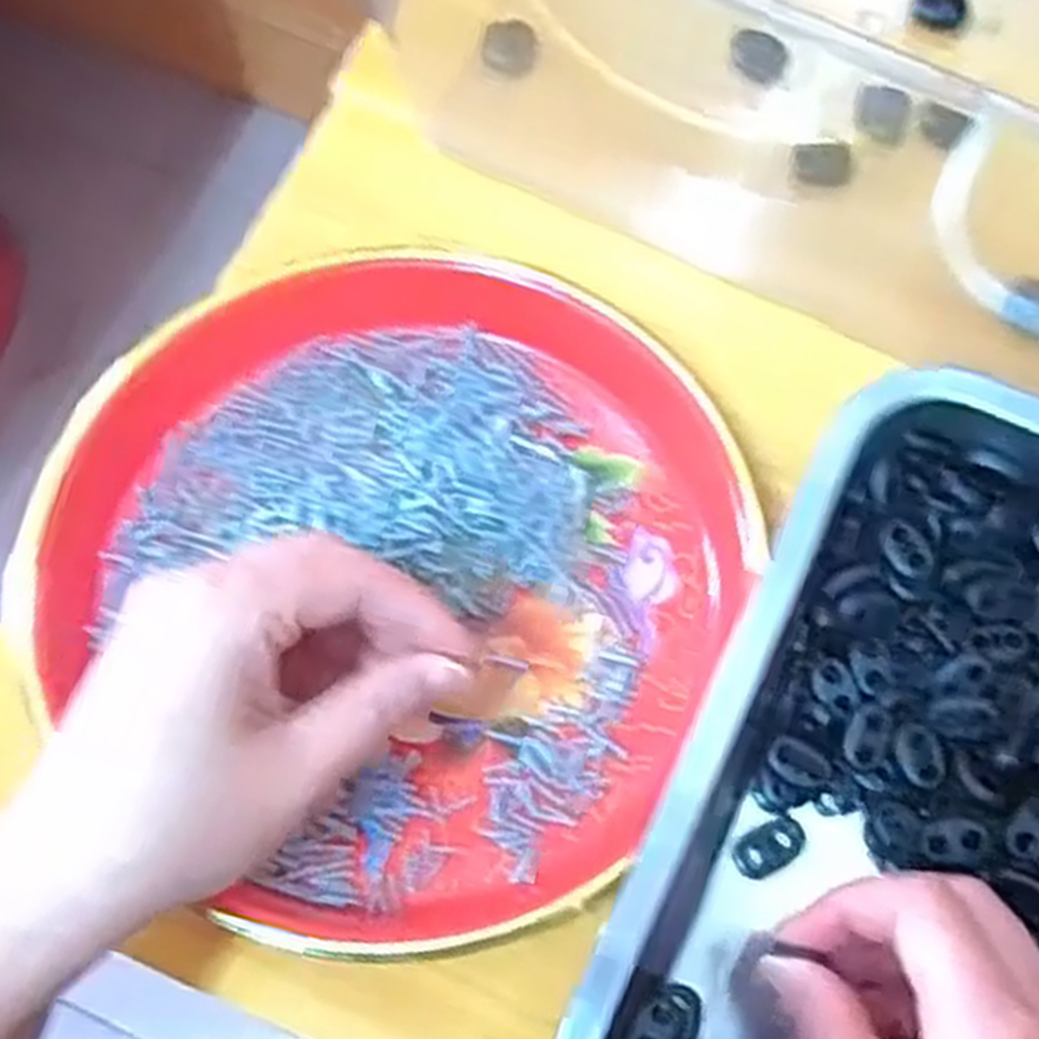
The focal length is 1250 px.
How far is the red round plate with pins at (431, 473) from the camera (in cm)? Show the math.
Edge pixels: (0, 585), (753, 585)
True size: about 23.0 cm
Size in pixels = 753 - 0 = 753 px
Depth = focal length * true size / size in pixels = 1250 * 23.0 / 753 = 38.2 cm
